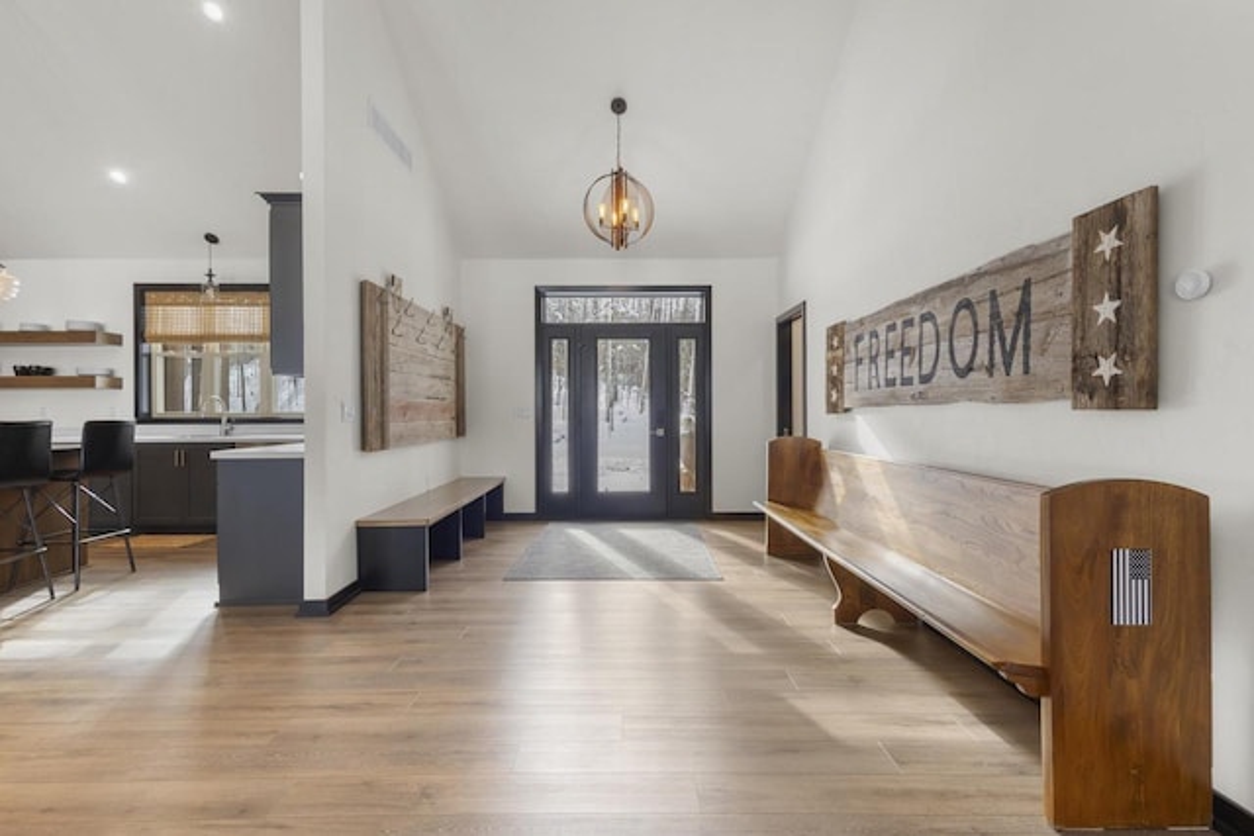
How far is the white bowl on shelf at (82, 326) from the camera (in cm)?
614.1
